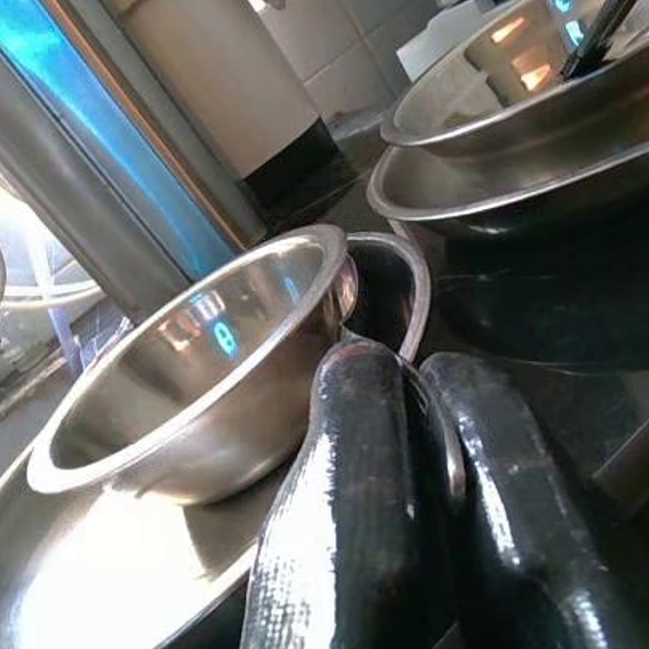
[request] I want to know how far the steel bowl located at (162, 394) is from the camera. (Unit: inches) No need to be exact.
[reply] That's 10 in.
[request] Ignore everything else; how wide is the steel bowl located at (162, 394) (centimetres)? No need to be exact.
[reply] Roughly 9 cm.
